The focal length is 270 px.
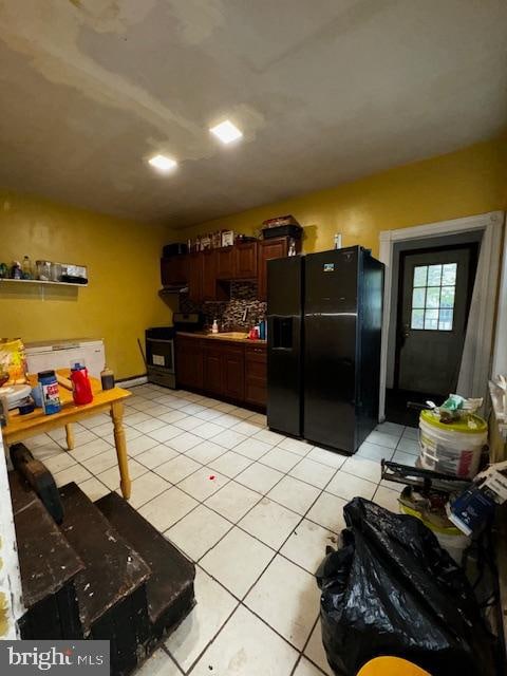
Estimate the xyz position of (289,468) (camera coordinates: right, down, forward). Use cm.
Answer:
(31, 110, 226)

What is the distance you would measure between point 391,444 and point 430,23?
296 centimetres

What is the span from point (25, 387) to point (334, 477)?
2242 millimetres

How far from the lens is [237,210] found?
13.1 feet

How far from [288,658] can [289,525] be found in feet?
2.06

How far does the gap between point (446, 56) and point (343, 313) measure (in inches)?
63.8

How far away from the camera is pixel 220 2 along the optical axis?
123 cm

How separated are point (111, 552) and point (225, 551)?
685 millimetres

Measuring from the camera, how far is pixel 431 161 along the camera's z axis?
8.35 feet

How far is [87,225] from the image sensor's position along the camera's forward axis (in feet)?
12.5

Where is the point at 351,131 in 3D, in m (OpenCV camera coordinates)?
(0.79, -1.67, 2.16)

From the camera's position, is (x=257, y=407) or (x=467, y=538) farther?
(x=257, y=407)

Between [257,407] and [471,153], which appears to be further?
[257,407]

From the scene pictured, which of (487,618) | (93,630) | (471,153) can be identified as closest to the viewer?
(93,630)

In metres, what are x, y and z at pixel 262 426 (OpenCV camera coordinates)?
(0.10, 1.01, 3.07)

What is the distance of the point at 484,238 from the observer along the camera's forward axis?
237 centimetres

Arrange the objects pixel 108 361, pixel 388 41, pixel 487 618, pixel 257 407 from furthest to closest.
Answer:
pixel 108 361
pixel 257 407
pixel 388 41
pixel 487 618

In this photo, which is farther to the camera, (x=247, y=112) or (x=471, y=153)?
(x=471, y=153)

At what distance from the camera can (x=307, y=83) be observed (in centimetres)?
170

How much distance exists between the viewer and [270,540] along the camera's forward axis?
158 centimetres

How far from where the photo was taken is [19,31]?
1354 millimetres

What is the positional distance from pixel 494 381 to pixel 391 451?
106 centimetres

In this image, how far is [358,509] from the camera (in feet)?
4.19
